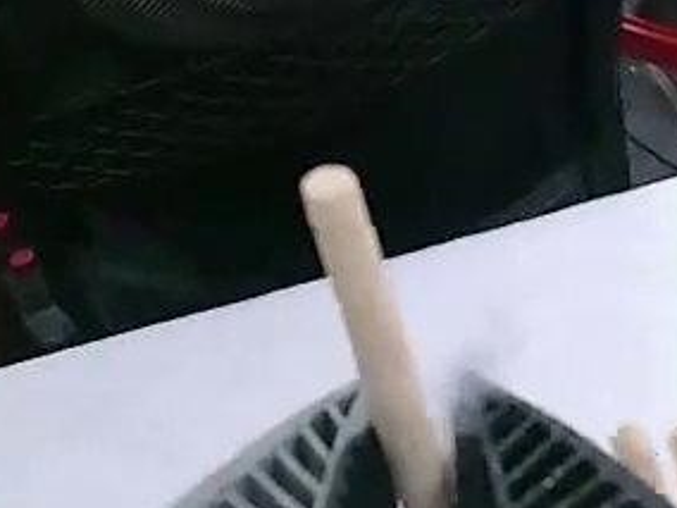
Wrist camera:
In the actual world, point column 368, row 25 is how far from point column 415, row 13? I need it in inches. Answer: Roughly 1.3 in
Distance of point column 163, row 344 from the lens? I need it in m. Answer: Roughly 0.457 m
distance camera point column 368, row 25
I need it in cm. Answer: Roughly 71.4 cm
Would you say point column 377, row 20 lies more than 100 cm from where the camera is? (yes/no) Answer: No
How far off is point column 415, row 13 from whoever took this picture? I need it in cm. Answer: Roughly 71.4 cm
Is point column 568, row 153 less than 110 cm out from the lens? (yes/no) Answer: Yes
